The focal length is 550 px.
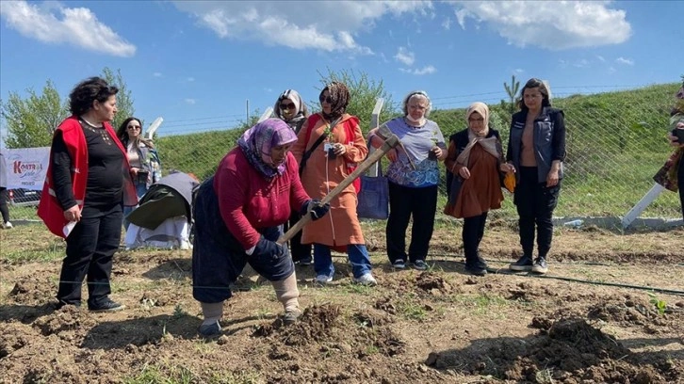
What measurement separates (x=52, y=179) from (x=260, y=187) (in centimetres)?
167

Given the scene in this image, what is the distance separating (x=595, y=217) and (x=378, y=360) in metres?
5.48

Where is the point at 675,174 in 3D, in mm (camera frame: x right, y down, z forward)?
(2344, -123, 3848)

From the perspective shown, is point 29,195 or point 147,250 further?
point 29,195

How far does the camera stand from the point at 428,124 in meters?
5.11

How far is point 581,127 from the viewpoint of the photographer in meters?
12.2

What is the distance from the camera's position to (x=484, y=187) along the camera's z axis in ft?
16.8

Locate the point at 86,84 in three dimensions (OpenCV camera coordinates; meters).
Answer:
(-1.90, -0.80, 4.05)

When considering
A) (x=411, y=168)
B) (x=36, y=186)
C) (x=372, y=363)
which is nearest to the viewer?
(x=372, y=363)

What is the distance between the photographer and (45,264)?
6293 millimetres

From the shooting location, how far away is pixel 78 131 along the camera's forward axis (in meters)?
3.95

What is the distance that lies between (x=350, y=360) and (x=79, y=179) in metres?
2.36

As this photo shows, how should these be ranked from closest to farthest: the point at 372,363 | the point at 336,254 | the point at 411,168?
the point at 372,363, the point at 411,168, the point at 336,254

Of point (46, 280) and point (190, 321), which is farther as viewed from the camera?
point (46, 280)

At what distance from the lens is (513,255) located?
20.1 feet

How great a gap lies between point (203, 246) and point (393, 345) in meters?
1.36

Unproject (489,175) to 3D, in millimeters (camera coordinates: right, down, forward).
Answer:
(1380, -154, 5117)

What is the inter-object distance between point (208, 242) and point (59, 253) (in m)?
4.39

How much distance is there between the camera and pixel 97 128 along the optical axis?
4.13 metres

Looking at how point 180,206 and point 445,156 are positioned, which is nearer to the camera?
point 445,156

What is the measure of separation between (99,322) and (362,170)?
7.27 ft

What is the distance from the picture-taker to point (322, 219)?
468 cm

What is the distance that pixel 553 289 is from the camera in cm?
448
